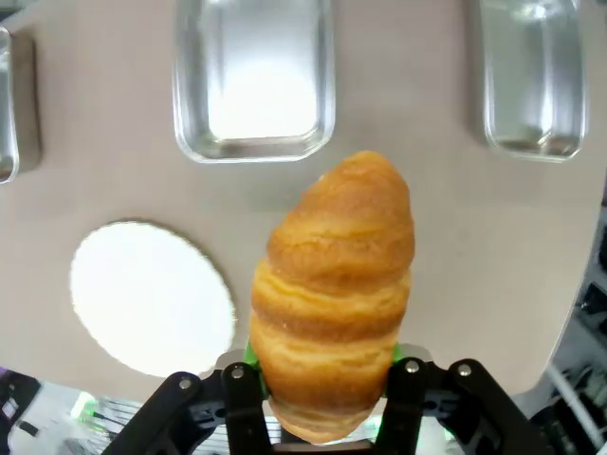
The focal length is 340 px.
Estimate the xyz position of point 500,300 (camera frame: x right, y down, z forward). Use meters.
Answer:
(0.251, 0.084, 0.382)

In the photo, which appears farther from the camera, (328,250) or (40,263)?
(40,263)

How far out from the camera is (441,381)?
10.8cm

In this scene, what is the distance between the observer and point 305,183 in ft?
1.101

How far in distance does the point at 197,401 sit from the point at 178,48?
0.261m

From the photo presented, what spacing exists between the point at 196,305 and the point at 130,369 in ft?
0.612

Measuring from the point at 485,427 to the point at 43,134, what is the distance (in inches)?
18.55

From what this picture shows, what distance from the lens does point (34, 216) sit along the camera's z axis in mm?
351

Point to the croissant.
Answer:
(331, 284)

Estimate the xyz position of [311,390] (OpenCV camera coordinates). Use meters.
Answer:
(0.003, 0.052, 0.107)

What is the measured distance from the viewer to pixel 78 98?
300 millimetres

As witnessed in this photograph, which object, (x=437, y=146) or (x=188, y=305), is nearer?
(x=437, y=146)

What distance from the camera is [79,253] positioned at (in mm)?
352

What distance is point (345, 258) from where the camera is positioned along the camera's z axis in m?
0.102

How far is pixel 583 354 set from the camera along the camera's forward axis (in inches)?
51.64

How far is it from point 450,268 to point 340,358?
30.2 cm

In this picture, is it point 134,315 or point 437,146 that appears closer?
point 437,146

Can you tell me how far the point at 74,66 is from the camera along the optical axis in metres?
0.287
